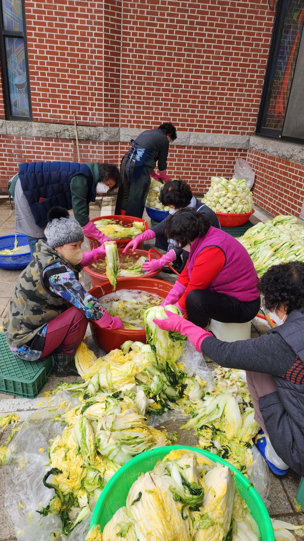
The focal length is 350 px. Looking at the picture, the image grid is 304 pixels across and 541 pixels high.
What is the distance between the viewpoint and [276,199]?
7.39 m

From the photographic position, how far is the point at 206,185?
30.3 feet

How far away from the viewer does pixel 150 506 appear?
1.55 meters

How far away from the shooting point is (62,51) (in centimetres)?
767

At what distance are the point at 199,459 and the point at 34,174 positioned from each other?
11.3ft

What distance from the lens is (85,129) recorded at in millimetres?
8250

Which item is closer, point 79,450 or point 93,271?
point 79,450

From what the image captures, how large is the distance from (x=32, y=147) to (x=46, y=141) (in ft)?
1.22

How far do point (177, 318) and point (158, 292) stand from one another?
1.21 m

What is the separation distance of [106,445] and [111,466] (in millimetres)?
123

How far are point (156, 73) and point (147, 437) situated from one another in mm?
8217

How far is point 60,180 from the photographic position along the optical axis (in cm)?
412

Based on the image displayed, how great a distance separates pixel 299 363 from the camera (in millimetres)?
1876

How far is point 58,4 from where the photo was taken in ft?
24.0

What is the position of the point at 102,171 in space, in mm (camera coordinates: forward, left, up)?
(4141, 598, 1182)

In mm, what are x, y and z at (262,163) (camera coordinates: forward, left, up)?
(8109, -2597, 2511)

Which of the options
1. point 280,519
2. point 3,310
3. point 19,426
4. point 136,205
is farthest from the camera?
point 136,205

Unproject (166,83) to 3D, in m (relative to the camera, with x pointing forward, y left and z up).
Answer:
(8.23, -0.34, 4.44)

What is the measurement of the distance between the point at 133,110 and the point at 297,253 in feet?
18.8

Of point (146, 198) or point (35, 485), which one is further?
point (146, 198)

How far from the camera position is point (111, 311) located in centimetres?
367

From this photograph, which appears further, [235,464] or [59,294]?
[59,294]

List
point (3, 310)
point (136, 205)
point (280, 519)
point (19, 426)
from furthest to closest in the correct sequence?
point (136, 205)
point (3, 310)
point (19, 426)
point (280, 519)
